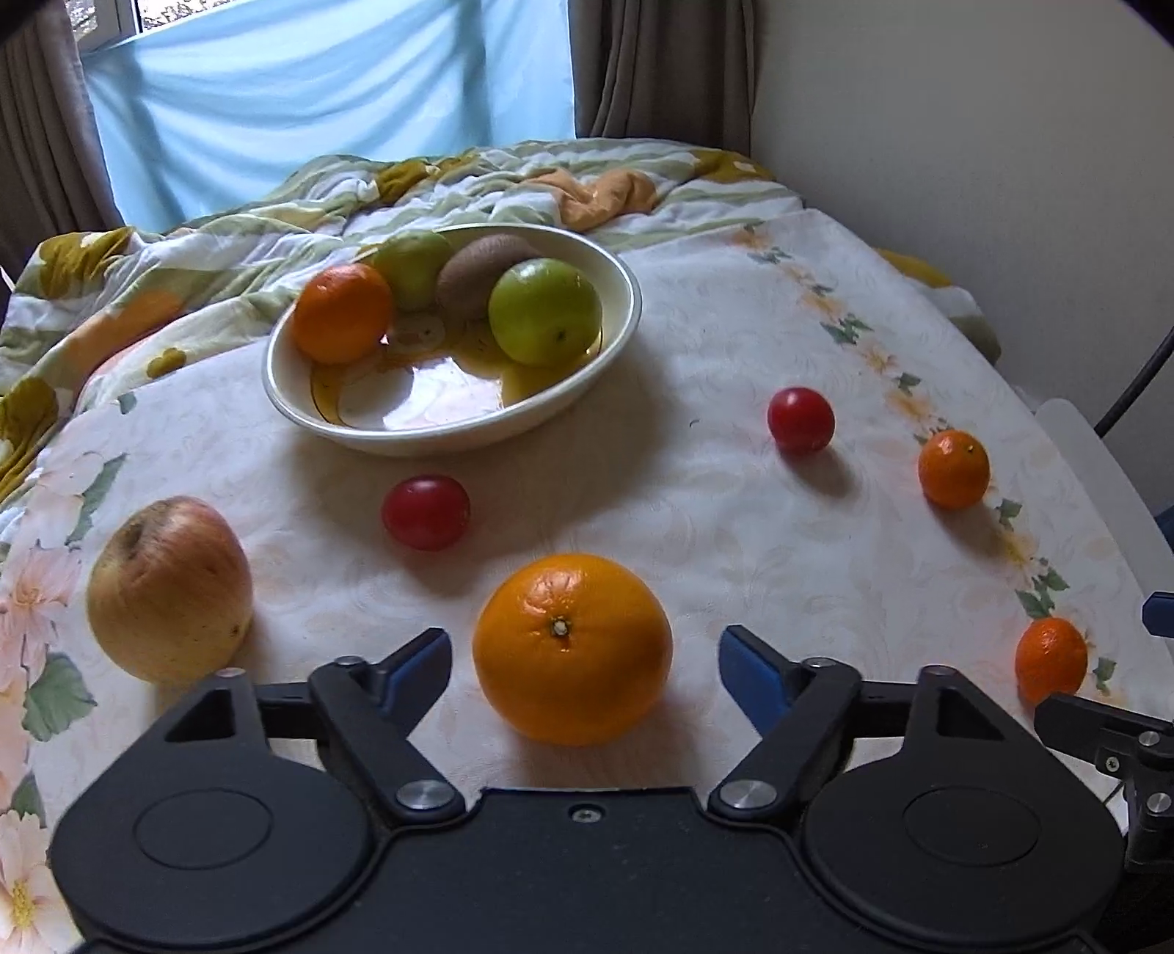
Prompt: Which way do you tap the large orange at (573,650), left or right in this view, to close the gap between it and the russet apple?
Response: left

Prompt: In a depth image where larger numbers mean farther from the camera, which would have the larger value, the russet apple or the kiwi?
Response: the kiwi

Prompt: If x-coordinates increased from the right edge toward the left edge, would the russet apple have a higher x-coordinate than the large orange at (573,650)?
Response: yes

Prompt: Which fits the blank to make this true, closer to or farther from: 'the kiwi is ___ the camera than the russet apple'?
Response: farther from

